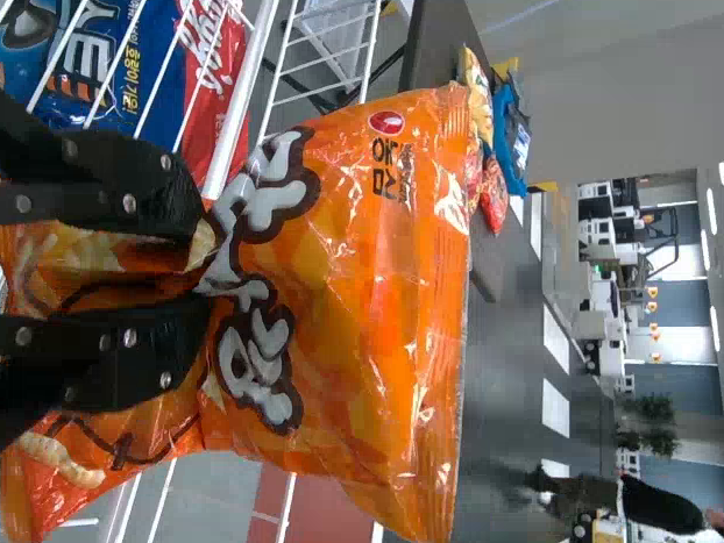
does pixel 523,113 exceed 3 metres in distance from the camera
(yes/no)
No.
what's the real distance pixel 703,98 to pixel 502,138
0.82 metres.
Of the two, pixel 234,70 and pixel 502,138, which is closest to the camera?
Pixel 234,70.
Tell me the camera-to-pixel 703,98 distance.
1.57 metres.
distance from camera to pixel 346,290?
0.12 metres.
